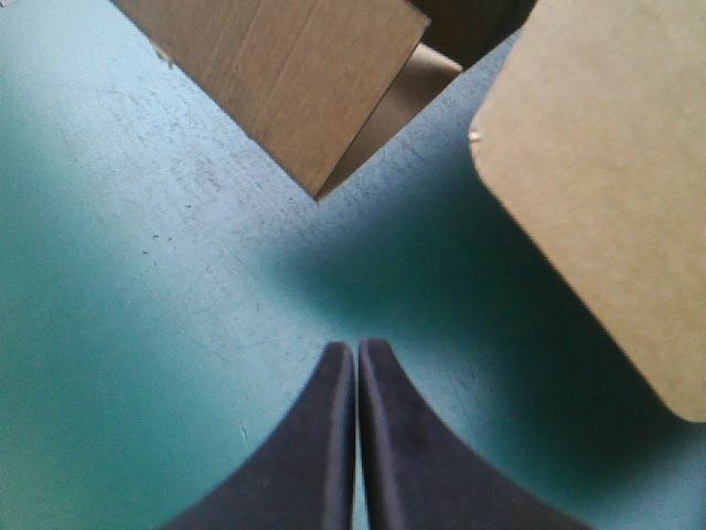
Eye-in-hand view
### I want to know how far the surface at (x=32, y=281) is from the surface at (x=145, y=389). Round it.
12 cm

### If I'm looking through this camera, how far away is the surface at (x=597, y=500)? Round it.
23 cm

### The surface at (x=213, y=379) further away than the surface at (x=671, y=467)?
yes

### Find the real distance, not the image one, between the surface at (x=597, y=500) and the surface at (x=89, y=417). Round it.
24 cm

